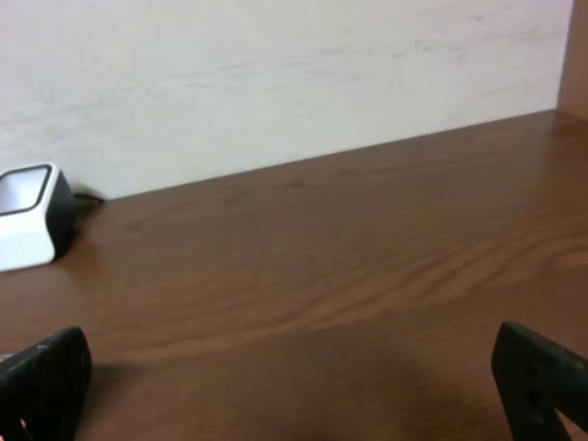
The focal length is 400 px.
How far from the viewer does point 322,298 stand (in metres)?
0.352

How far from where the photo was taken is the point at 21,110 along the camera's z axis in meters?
0.514

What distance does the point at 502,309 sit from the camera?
1.025 ft

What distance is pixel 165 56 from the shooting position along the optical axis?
0.514m

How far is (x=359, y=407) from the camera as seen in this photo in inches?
10.17

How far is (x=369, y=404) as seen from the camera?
25.9 cm

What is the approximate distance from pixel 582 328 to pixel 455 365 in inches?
3.88

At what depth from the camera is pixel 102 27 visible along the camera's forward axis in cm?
48.5

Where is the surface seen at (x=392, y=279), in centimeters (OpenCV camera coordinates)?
(8.9, 5.3, 36.1)

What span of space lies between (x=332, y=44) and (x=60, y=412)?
0.551 metres

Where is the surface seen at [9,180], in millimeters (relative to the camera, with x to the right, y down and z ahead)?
(-359, -50, 488)

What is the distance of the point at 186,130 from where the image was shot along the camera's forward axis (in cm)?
56.6

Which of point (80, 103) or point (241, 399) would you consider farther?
point (80, 103)

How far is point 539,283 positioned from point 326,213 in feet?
0.745

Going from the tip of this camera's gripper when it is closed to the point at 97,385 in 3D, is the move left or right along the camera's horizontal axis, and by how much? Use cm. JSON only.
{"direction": "left", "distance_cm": 15.0}

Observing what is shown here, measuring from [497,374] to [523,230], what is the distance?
34.9cm

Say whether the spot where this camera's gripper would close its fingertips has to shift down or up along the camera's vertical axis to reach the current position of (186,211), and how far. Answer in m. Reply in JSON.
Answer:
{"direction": "up", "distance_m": 0.047}

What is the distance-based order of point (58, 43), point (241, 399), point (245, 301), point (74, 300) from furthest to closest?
point (58, 43)
point (74, 300)
point (245, 301)
point (241, 399)

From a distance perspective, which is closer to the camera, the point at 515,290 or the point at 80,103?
the point at 515,290

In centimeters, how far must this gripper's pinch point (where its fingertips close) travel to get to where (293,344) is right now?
22.5

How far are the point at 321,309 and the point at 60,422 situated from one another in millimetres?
271

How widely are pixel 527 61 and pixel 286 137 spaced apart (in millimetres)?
385

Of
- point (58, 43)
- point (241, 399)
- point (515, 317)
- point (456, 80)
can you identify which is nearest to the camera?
point (241, 399)

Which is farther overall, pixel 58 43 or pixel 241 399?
pixel 58 43

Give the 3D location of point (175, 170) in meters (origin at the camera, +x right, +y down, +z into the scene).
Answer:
(-0.178, -0.075, 0.593)

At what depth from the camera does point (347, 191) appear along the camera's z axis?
516 mm

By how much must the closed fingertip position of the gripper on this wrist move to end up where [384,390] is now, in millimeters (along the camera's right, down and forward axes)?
(62, 79, 172)
